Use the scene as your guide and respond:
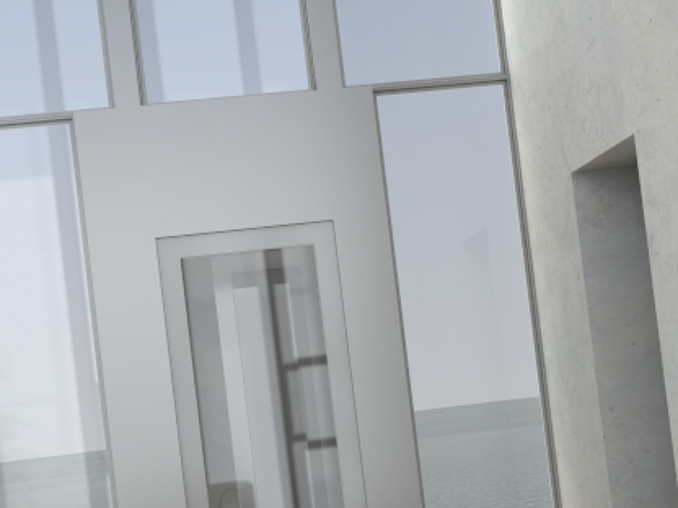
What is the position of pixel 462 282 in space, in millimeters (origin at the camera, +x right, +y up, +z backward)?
(577, -134, -6751)

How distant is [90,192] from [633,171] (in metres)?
2.40

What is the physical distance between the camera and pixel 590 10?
5.38 metres

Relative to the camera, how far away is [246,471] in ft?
21.3

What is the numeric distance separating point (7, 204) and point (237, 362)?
125cm

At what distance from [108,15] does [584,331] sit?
256 centimetres

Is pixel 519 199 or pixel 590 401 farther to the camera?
pixel 519 199

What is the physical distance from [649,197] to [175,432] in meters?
2.57

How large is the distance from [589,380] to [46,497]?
2.48 meters

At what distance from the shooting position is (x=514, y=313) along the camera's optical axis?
676 cm

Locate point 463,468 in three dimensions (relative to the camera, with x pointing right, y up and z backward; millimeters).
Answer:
(580, -998, -6667)

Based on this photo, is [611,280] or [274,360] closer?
[611,280]

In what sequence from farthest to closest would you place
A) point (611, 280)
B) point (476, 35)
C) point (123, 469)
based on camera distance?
point (476, 35) → point (123, 469) → point (611, 280)

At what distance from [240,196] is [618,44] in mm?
2132

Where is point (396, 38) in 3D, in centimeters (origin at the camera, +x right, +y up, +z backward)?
(27, 101, -684)

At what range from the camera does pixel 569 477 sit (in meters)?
6.44

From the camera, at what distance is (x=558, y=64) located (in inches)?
233

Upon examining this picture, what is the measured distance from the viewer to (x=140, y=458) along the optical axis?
6436mm

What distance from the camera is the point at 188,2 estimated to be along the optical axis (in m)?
6.77

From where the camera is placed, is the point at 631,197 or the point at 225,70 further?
the point at 225,70

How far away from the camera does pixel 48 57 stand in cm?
669

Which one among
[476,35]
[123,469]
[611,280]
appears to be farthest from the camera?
[476,35]

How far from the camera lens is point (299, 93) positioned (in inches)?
262
